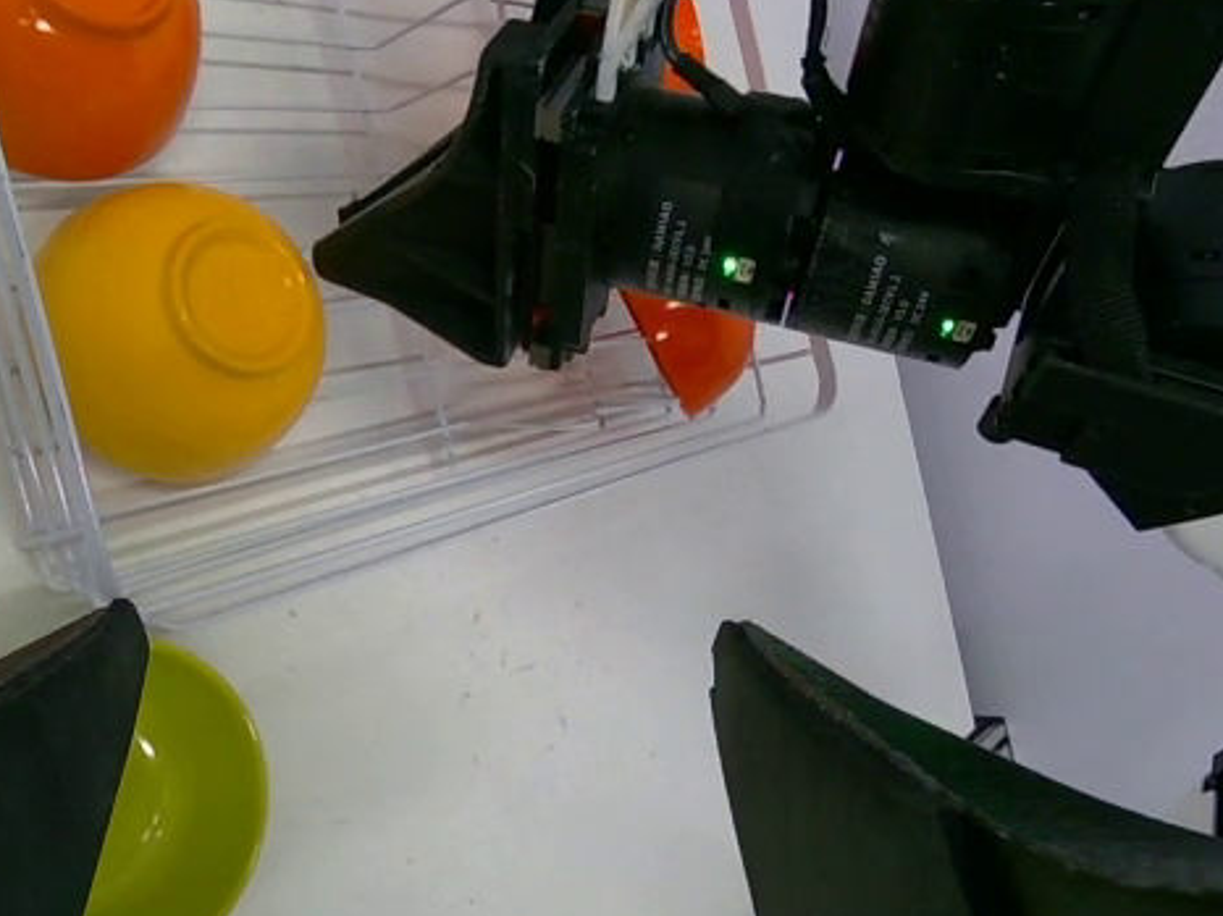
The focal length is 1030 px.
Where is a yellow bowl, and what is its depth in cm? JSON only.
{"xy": [182, 300], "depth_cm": 34.1}
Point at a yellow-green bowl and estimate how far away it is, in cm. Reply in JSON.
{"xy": [182, 849], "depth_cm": 37.3}
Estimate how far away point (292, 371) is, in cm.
36.8
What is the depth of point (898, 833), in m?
0.084
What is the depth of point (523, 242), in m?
0.291
